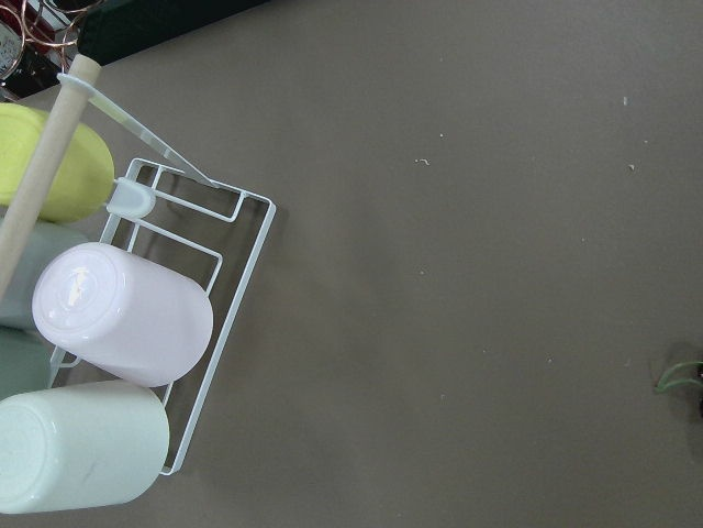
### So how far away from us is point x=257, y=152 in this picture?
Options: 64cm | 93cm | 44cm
44cm

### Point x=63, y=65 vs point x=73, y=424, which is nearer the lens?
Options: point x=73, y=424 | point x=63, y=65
point x=73, y=424

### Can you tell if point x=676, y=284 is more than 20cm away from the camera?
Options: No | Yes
Yes

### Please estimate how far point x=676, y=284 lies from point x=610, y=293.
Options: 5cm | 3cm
5cm

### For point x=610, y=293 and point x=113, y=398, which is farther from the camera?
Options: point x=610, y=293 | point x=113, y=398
point x=610, y=293

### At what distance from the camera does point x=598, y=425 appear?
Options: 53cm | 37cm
37cm

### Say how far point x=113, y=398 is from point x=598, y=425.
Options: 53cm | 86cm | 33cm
33cm

